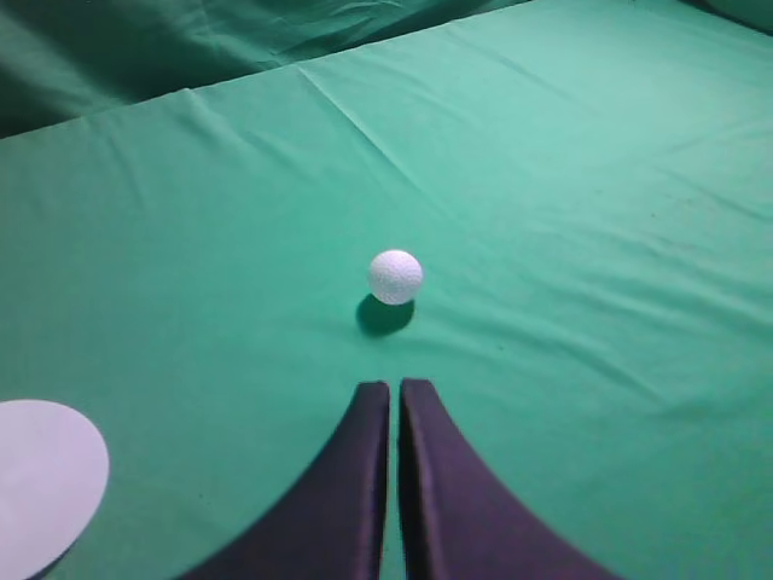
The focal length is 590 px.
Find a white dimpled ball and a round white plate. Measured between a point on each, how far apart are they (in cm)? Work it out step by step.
White dimpled ball: at (395, 271), depth ≈ 41.2 cm
Round white plate: at (54, 462), depth ≈ 35.0 cm
Gap in the image plane ≈ 22.9 cm
Depth gap = 41.2 − 35.0 = 6.2 cm
Straight-line distance = √(gap in the image plane² + depth gap²) = √(22.9² + 6.2²) = 23.7 cm
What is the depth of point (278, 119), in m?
0.638
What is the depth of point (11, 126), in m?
0.628
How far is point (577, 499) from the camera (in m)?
0.337
